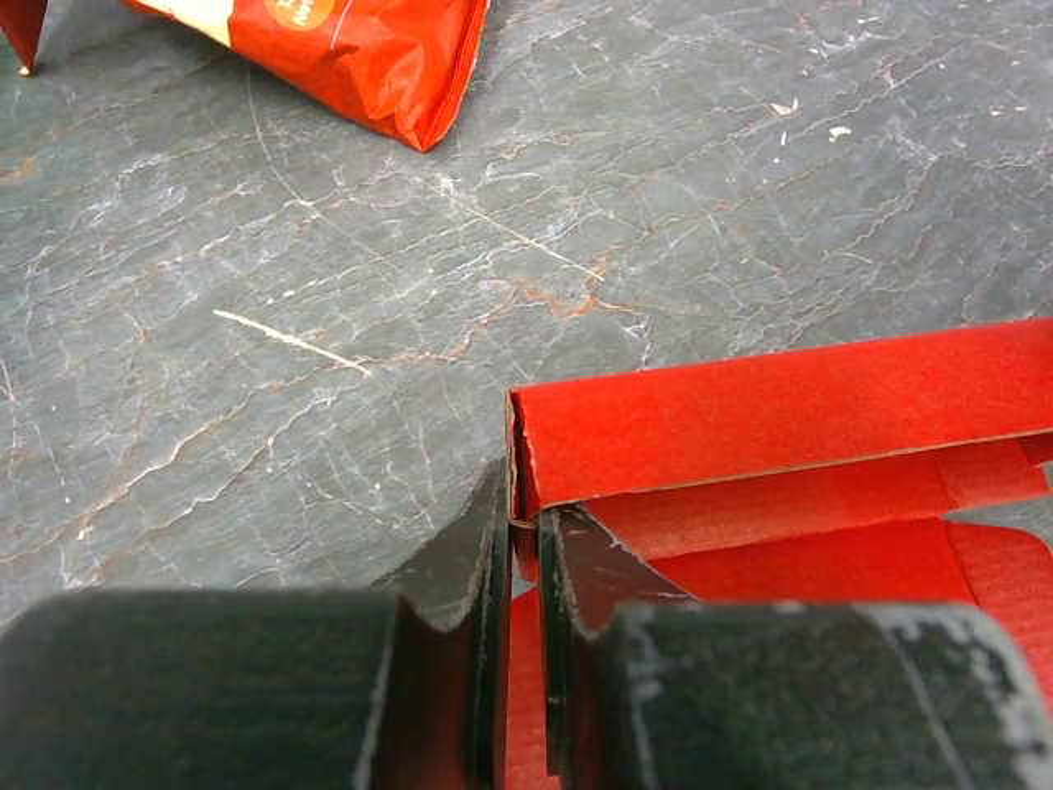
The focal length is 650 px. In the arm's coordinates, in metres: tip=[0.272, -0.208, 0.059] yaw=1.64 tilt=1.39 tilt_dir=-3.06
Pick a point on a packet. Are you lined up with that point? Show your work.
Packet: at (389, 65)
Going straight down, the gripper lands at: (526, 480)
Error right in the image ~ -0.056 m
Error up in the image ~ 0.187 m
Image right, in the arm's axes = (cos(yaw), sin(yaw)) = (cos(1.64), sin(1.64)) = (-0.069, 0.998)
Image up, in the arm's axes = (-sin(yaw), cos(yaw)) = (-0.998, -0.069)
Move = error right * image right + error up * image up = -0.056 * (-0.069, 0.998) + 0.187 * (-0.998, -0.069) = (-0.183, -0.069) m
New position = tip + move = (0.272, -0.208) + (-0.183, -0.069) = (0.089, -0.277) m
Length of the move = sqrt((-0.183)**2 + (-0.069)**2) = 0.196 m
Lined up (within 0.02 m)? 0.196 >= 0.02, so no
